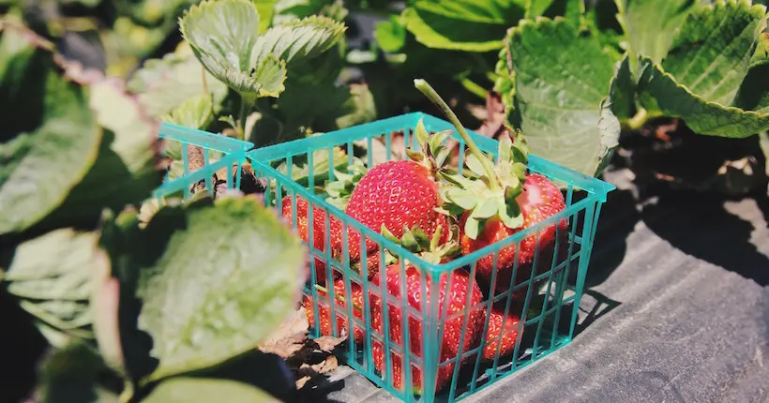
Let me know whether the spot at pixel (730,179) is farther from the camera than 20 inches. True or false?
=> True
Is distance camera to the green plastic basket at (211,161) smaller than 38 inches? True or false?
=> True
Is the ripe strawberry at (498,197) nearer than 10 inches to the camera or not? True or false?
=> False
